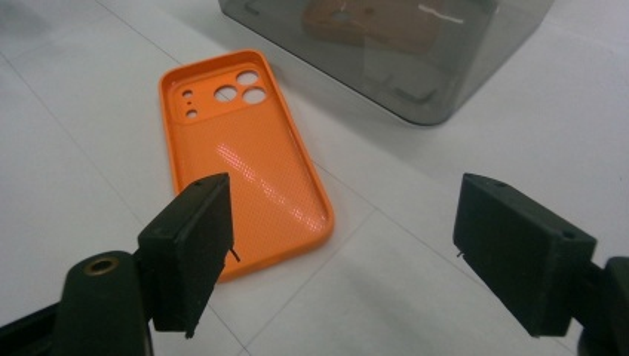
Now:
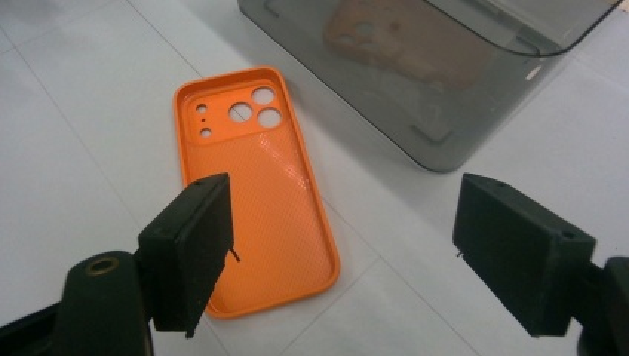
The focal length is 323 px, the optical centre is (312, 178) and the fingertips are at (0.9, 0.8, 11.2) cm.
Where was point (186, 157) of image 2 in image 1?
[172, 136]
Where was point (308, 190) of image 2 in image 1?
[298, 156]
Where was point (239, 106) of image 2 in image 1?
[224, 88]
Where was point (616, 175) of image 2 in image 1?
[607, 114]
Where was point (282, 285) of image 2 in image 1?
[276, 245]
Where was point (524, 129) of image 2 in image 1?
[507, 83]
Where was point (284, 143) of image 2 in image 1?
[269, 115]
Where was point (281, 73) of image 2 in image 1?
[263, 55]
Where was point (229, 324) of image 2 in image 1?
[221, 287]
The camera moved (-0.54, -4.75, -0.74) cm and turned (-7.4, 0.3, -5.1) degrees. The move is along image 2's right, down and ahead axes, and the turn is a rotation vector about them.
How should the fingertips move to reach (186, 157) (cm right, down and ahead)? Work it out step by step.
Match in image 1: (172, 136)
Lens distortion: small
Without the rotation = (172, 136) rotated by (7.4, -0.3, 5.1) degrees = (172, 80)
Parallax in y = 80 - 157 = -77 px
Pixels from centre = 80 - 178 = -98 px
Depth = (focal length * move down - pixels from centre * move ahead) / parallax = (323 * (-4.75) - (-98) * (-0.74)) / (-77) = (-1534.25 - 72.52) / (-77) = -1606.77 / (-77) = 20.9 cm
Right of the camera = (x - centre x) * depth / focal length = (186 - 312) * 20.9 / 323 = -8.2 cm
Down from the camera = (y - centre y) * depth / focal length = (157 - 178) * 20.9 / 323 = -1.4 cm
Offset = (right, down, depth) - fingertips = (-8.2, -1.4, 20.9) - (0.9, 0.8, 11.2) = (-9.1, -2.2, 9.7) cm
Between the fingers? no
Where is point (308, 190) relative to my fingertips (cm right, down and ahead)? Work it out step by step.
Match in image 1: (298, 156)
Lens distortion: small
Without the rotation = (298, 156) rotated by (7.4, -0.3, 5.1) degrees = (300, 112)
Parallax in y = 112 - 190 = -78 px
Pixels from centre = 112 - 178 = -66 px
Depth = (focal length * move down - pixels from centre * move ahead) / parallax = (323 * (-4.75) - (-66) * (-0.74)) / (-78) = (-1534.25 - 48.84) / (-78) = -1583.09 / (-78) = 20.3 cm
Right of the camera = (x - centre x) * depth / focal length = (308 - 312) * 20.3 / 323 = -0.3 cm
Down from the camera = (y - centre y) * depth / focal length = (190 - 178) * 20.3 / 323 = 0.8 cm
Offset = (right, down, depth) - fingertips = (-0.3, 0.8, 20.3) - (0.9, 0.8, 11.2) = (-1.2, 0.0, 9.1) cm
Between the fingers? no
